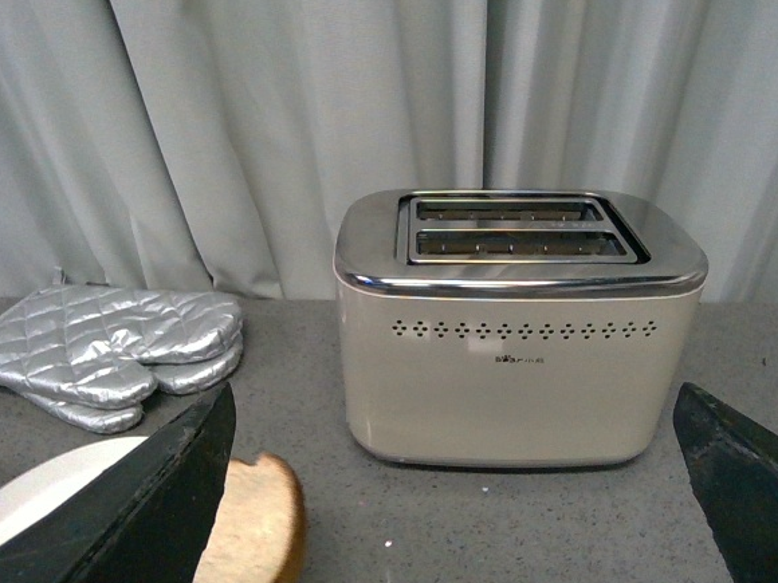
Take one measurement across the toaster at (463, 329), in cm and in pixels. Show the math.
Actual size ≈ 23.3 cm
Edges: (340, 329), (690, 329)
Size in the image = 690 - 340 = 350 px
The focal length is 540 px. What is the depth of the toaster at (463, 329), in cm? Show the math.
Depth = focal length × actual size / size in the image = 540 × 23.3 / 350 = 35.9 cm
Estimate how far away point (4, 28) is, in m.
0.485
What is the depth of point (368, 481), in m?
0.415
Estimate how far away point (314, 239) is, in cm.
62.1
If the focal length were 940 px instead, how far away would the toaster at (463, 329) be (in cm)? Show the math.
Depth = focal length × actual size / size in the image = 940 × 23.3 / 350 = 62.6 cm
